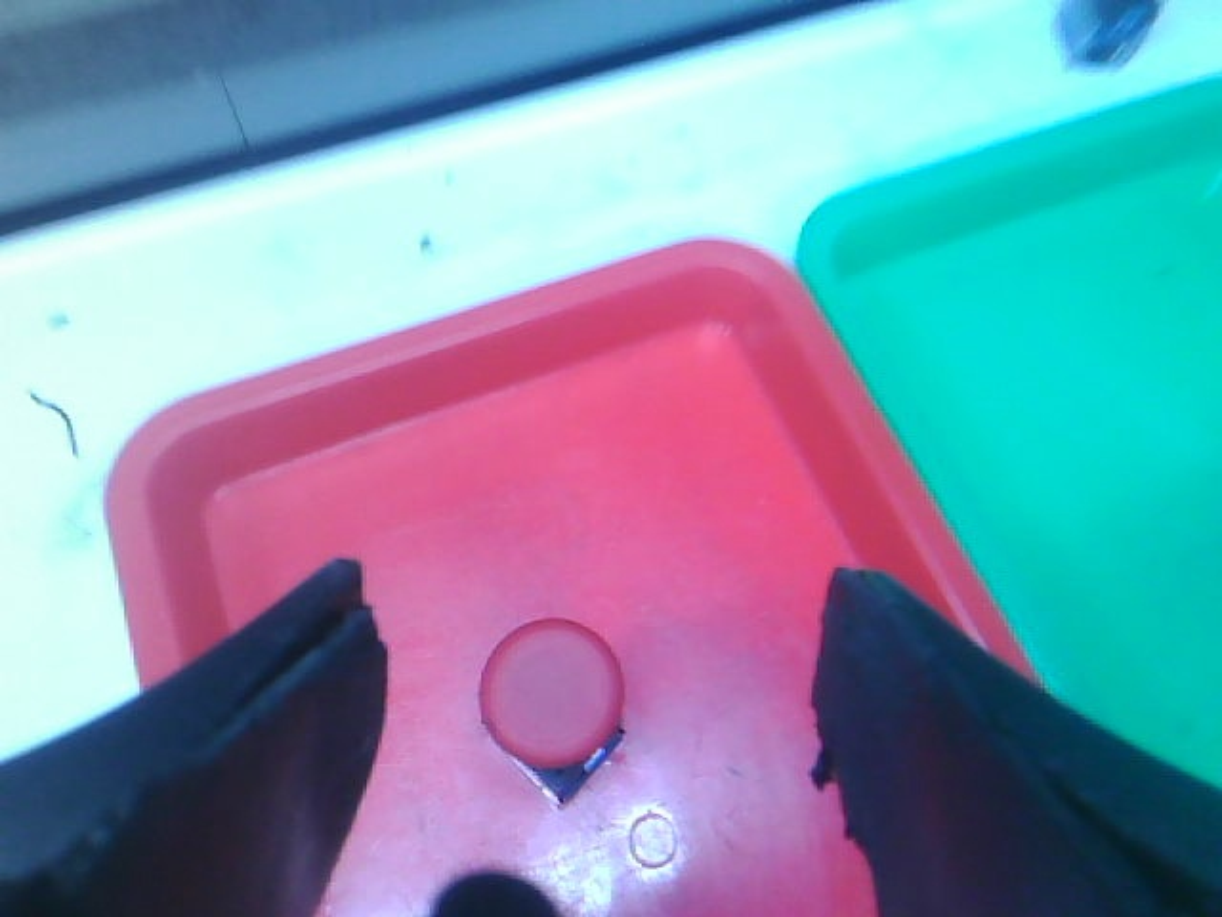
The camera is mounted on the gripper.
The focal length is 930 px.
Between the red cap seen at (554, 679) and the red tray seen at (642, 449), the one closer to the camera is the red cap.
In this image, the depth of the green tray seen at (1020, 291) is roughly 41 centimeters.
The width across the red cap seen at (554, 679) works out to 4 centimeters.
